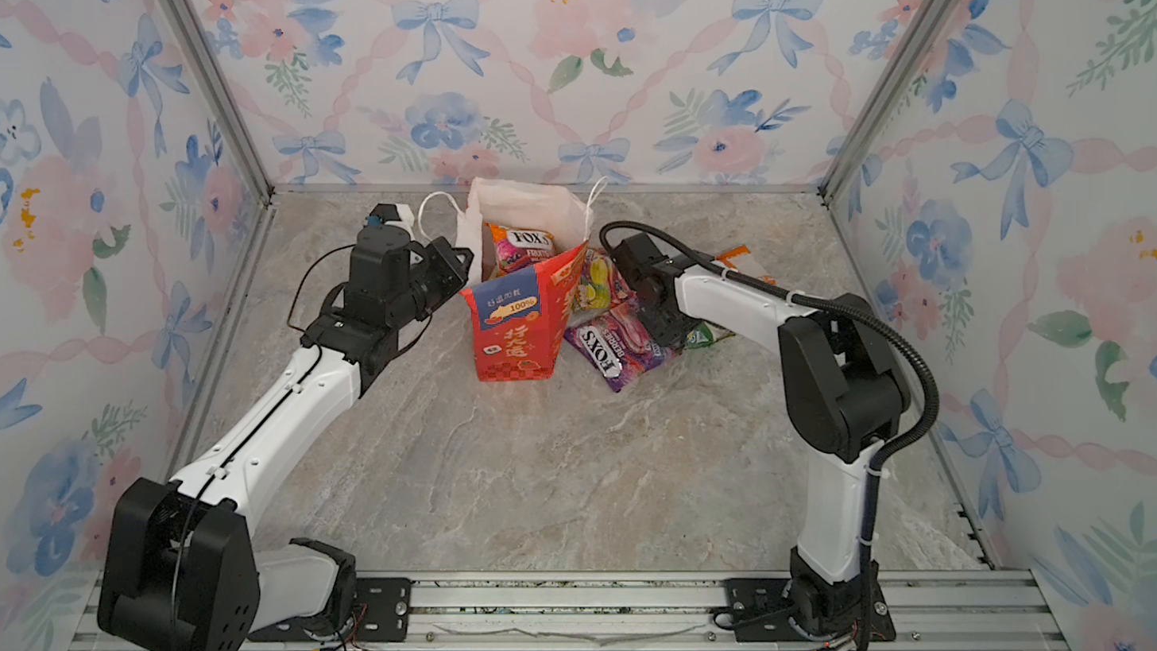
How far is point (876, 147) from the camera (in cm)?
113.2
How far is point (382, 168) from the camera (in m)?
1.234
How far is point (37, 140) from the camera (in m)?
0.665
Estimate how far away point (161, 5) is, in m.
0.917
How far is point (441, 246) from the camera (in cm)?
72.2
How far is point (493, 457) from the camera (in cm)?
88.5
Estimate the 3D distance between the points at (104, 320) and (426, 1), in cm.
66.3
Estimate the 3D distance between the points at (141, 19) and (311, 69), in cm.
26.3
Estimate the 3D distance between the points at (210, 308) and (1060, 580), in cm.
131.1
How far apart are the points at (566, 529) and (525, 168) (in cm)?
69.3
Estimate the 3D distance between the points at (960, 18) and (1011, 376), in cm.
54.5
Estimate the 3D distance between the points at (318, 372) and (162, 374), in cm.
53.7
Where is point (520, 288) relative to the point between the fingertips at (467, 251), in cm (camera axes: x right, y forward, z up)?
7.3, -3.9, -4.8
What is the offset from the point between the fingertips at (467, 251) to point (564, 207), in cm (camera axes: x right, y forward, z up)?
14.0, 6.8, 6.5
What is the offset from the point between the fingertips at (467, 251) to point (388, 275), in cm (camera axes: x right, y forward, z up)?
-6.8, -19.5, -2.5
